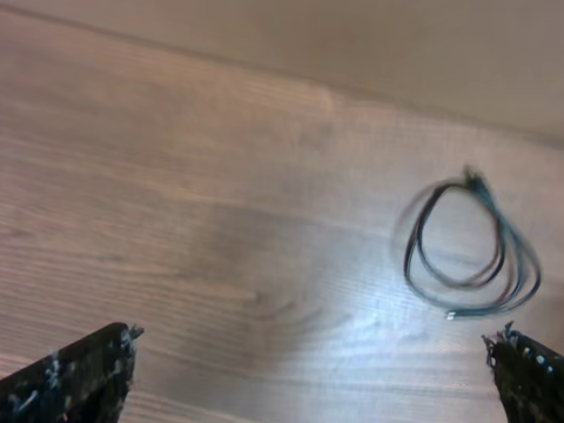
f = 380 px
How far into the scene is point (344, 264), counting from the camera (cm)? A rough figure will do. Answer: 41 cm
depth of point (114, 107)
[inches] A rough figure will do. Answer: 19 in
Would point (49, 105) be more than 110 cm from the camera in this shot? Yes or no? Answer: no
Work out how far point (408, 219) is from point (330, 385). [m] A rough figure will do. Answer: 0.20 m
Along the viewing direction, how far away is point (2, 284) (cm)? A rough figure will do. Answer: 43 cm
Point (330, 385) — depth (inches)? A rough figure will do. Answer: 15 in
